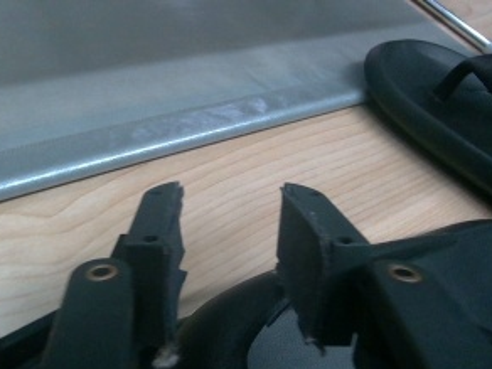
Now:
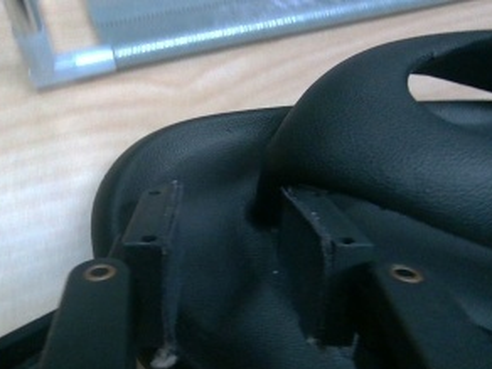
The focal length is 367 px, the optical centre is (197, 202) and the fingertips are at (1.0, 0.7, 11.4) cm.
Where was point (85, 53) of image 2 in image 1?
out of view
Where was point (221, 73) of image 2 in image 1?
[91, 200]
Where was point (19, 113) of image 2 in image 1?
out of view
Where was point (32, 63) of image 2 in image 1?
out of view
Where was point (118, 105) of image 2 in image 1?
out of view
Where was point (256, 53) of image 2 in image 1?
[127, 177]
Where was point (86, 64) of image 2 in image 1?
out of view
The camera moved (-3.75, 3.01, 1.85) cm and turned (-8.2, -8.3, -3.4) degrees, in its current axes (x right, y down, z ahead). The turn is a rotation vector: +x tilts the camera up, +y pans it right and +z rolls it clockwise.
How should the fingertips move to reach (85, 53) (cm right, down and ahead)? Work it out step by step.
In image 1: out of view, so can't triangulate
Depth by eye: about 15.8 cm
Right of the camera = (x - centre x) * depth / focal length = (85 - 197) * 15.8 / 367 = -4.8 cm
Down from the camera = (y - centre y) * depth / focal length = (53 - 202) * 15.8 / 367 = -6.4 cm
Offset = (right, down, depth) - fingertips = (-4.8, -6.4, 15.8) - (1.0, 0.7, 11.4) = (-5.8, -7.1, 4.4) cm
Is that point where the fingertips would close? no
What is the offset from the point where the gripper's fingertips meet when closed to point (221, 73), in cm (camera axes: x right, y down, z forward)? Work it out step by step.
In image 1: (91, 200)
Lens distortion: small
Corrected for the turn = (91, 200) rotated by (8.2, 8.3, 3.4) degrees = (148, 143)
Parallax in x = 148 - 221 = -73 px
Pixels from centre = 148 - 197 = -49 px
Depth = (focal length * move right - pixels from centre * move ahead) / parallax = (367 * (-3.75) - (-49) * 1.85) / (-73) = (-1376.25 - (-90.65)) / (-73) = -1285.6 / (-73) = 17.6 cm
Right of the camera = (x - centre x) * depth / focal length = (221 - 197) * 17.6 / 367 = 1.2 cm
Down from the camera = (y - centre y) * depth / focal length = (73 - 202) * 17.6 / 367 = -6.2 cm
Offset = (right, down, depth) - fingertips = (1.2, -6.2, 17.6) - (1.0, 0.7, 11.4) = (0.2, -6.9, 6.2) cm
Is that point where the fingertips would close? no
